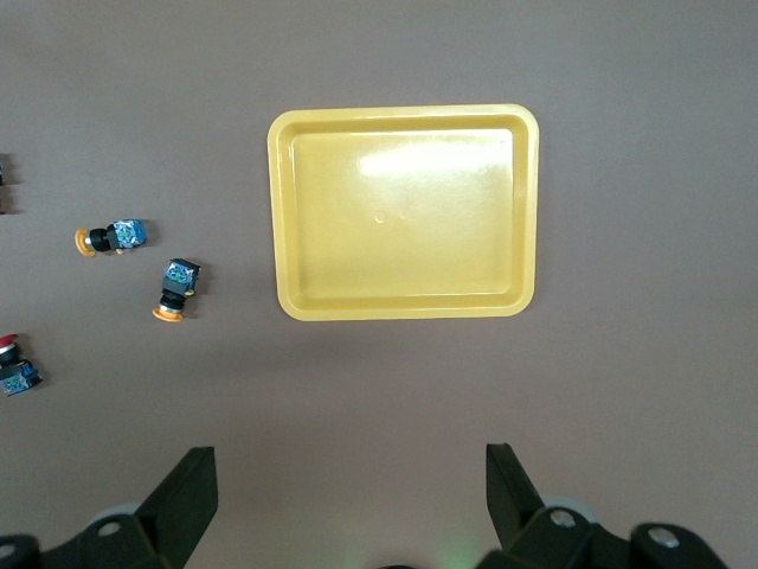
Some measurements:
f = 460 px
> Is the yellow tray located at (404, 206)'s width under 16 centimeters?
No.
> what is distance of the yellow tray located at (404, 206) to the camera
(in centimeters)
59.8 centimeters.
